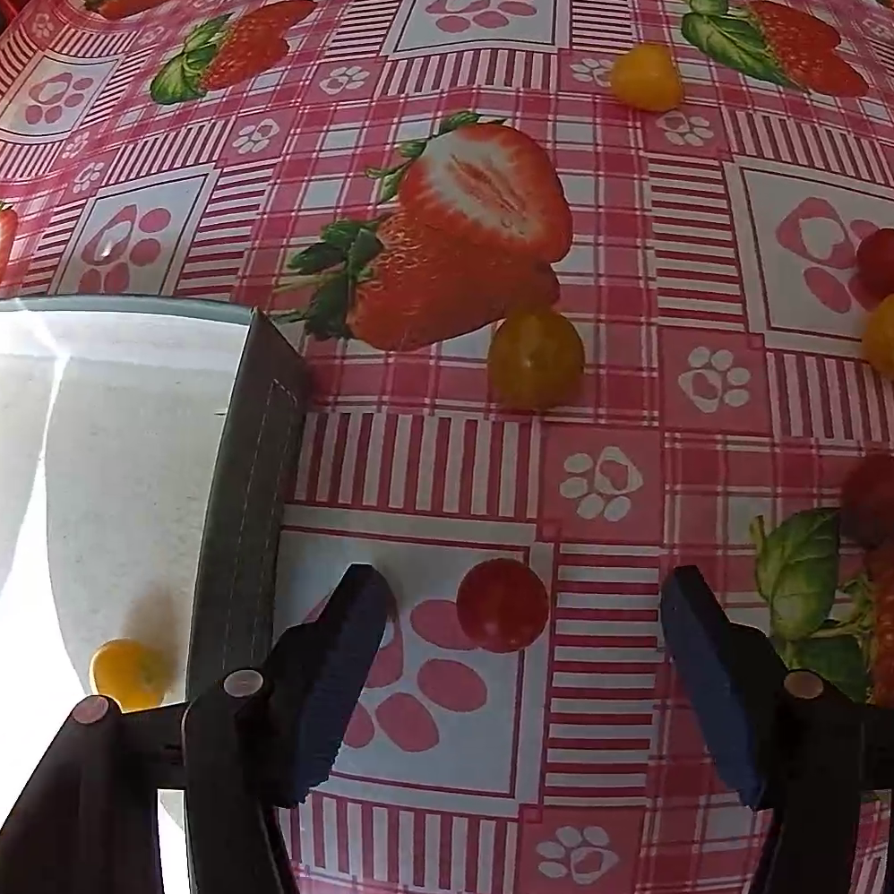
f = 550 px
If a sideways scanning beam hits the yellow fruit at (126,674) after the red cherry tomato at (502,605), is it travelling toward the right or left? Left
If a divider is placed between the red cherry tomato at (502,605) and the yellow fruit at (126,674), on which side of it in the image does the red cherry tomato at (502,605) end up, right or left? Right
